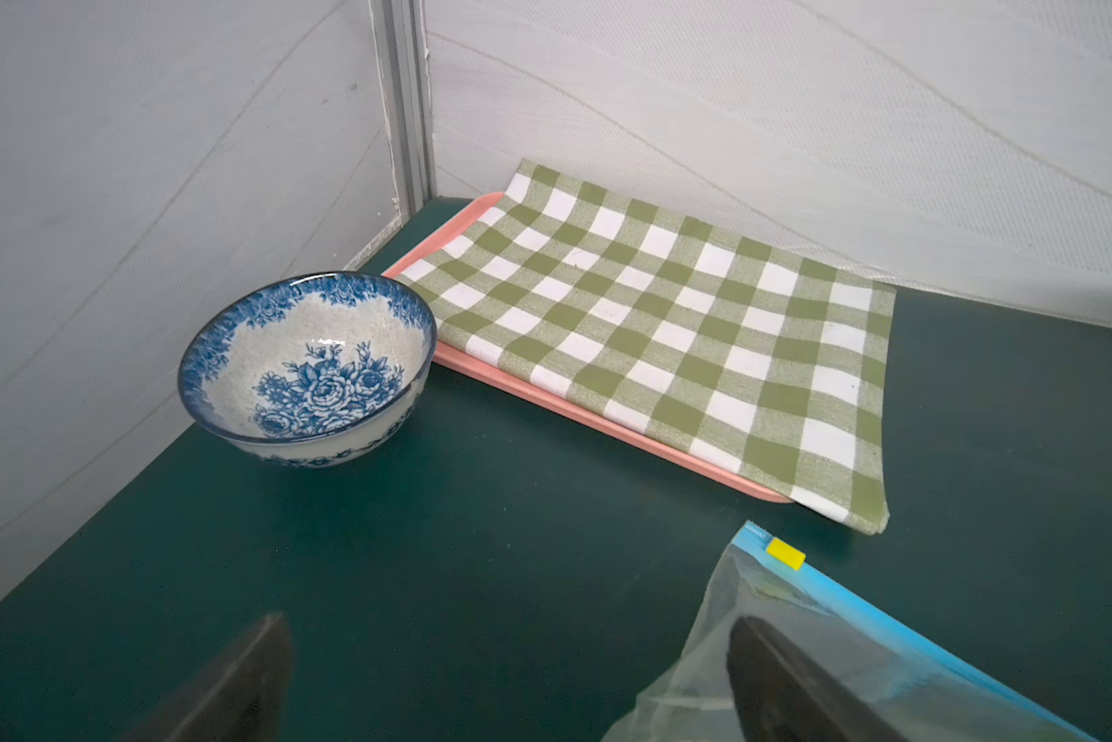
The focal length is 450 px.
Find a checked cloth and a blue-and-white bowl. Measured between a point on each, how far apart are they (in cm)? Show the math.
Checked cloth: pixel (699, 334), depth ≈ 30.2 cm
Blue-and-white bowl: pixel (305, 367), depth ≈ 25.4 cm
Gap across the image ≈ 24.2 cm
Depth gap = 30.2 - 25.4 = 4.8 cm
Straight-line distance = √(gap across the image² + depth gap²) = √(24.2² + 4.8²) = 24.7 cm
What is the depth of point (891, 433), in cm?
26.1
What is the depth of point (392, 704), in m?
0.168
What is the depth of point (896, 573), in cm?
20.4
